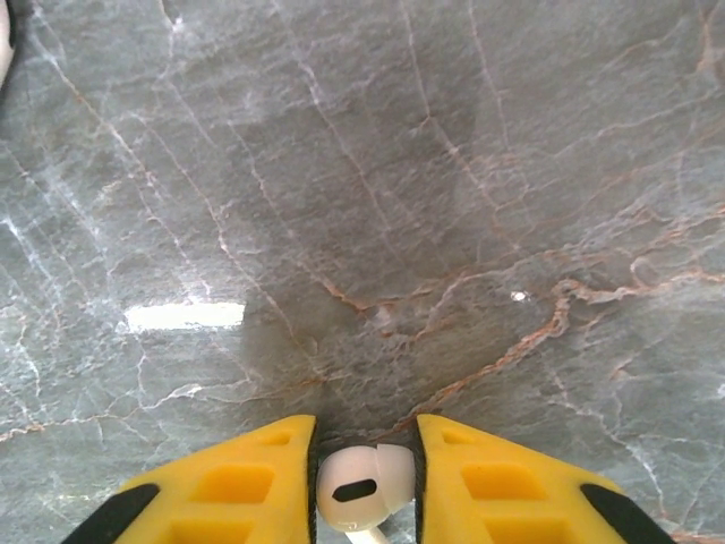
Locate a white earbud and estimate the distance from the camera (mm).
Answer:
(360, 489), 82 mm

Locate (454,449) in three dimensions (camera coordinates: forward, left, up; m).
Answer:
(0.073, -0.015, -0.030)

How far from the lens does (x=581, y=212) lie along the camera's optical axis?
76 millimetres

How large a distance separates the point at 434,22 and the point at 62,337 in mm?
90

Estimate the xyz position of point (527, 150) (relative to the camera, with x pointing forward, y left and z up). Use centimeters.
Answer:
(7.3, -2.7, 2.0)

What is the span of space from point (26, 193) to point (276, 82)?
50mm

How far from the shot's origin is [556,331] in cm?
8.3

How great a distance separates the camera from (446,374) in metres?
0.087

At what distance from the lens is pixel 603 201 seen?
0.075m

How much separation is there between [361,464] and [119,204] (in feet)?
0.215

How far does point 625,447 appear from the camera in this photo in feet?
0.299

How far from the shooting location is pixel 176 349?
8.8 centimetres

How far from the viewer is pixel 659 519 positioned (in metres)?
0.097

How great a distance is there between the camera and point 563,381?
87 mm

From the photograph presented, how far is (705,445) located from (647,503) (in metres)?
0.018
